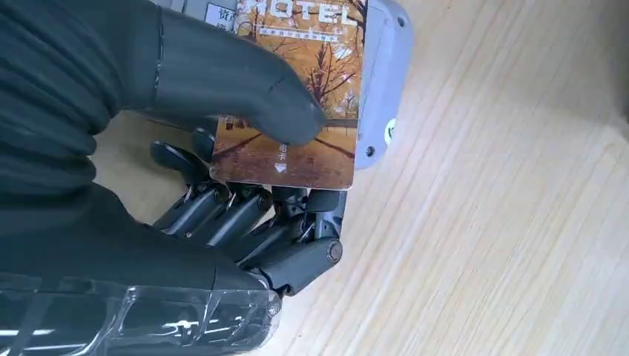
| sensor-to-surface at (578, 295) distance | 25.5 cm |
| the surface at (539, 105) to the surface at (569, 155) dist | 4.9 cm |
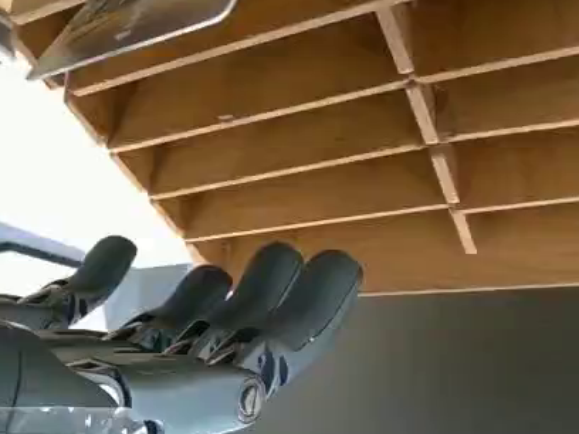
| sensor-to-surface at (236, 260) distance | 24.5 cm |
| the surface at (453, 63) to the surface at (171, 26) dist | 7.4 cm |
